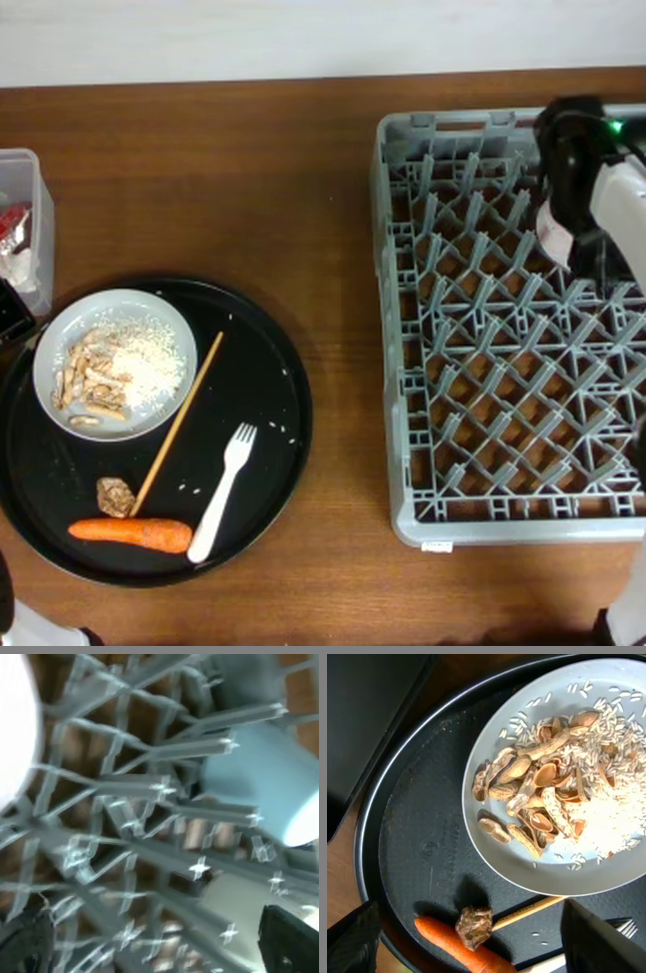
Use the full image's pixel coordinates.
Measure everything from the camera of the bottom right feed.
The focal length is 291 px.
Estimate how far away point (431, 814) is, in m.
0.24
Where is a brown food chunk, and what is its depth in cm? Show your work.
Position in the image: (473, 926)
Edges: (472, 950), (475, 907)
Apparent size = √((475 - 472)² + (950 - 907)²) = 43 px
Physical size ≈ 4.3 cm
Depth = focal length · physical size / apparent size = 291 · 4.3 / 43 = 29.1 cm
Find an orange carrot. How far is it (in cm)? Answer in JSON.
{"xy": [449, 939], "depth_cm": 27.7}
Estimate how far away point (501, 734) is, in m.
0.21
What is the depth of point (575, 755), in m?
0.20
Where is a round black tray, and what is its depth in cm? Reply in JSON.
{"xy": [378, 830], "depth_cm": 24.6}
